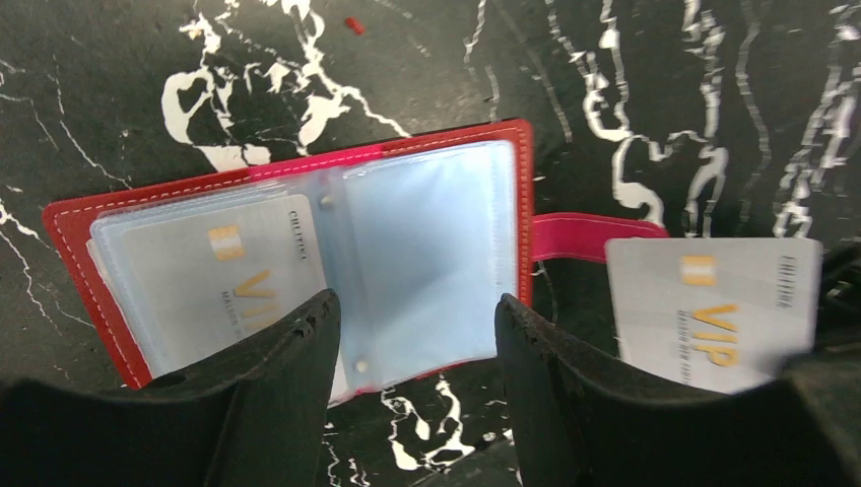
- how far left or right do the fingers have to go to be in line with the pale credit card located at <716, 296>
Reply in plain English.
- It's 0.094 m to the right.
